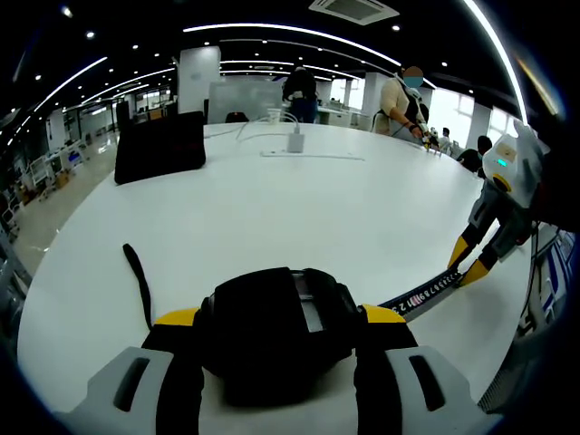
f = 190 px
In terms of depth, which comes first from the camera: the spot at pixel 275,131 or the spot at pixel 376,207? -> The spot at pixel 376,207
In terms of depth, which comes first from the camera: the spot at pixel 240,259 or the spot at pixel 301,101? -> The spot at pixel 240,259
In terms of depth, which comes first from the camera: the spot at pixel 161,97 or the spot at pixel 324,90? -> The spot at pixel 161,97
